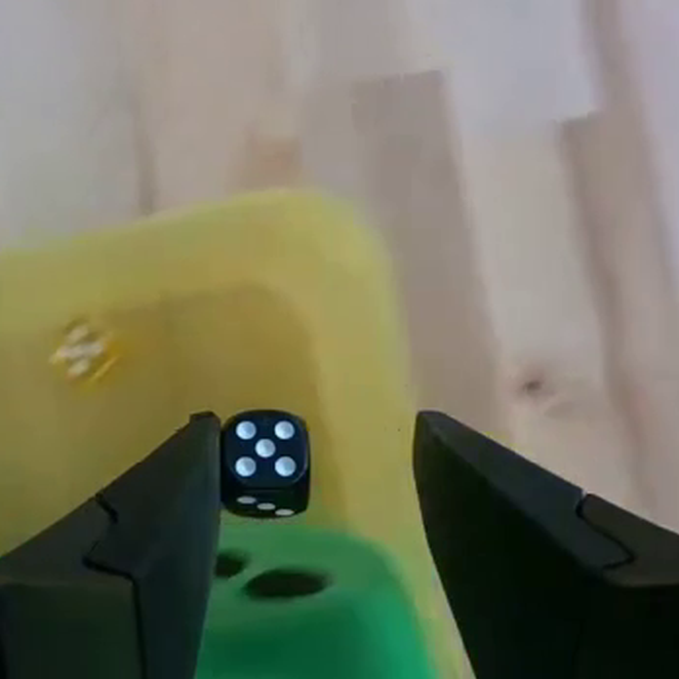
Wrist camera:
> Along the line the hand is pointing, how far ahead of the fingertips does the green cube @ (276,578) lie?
0.038 m
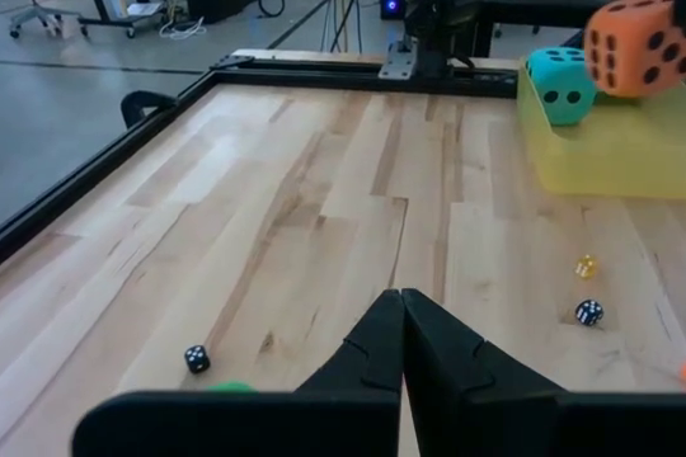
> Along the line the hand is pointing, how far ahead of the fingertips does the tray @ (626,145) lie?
0.302 m
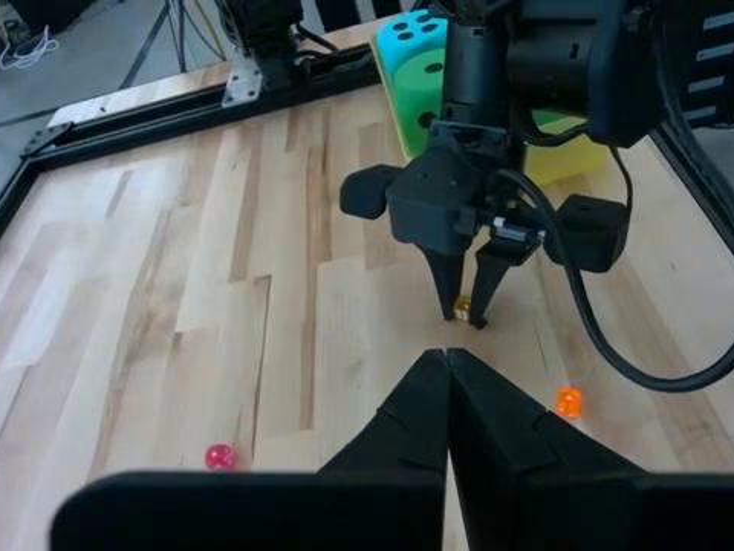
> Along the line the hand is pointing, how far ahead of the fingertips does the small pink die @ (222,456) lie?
0.179 m
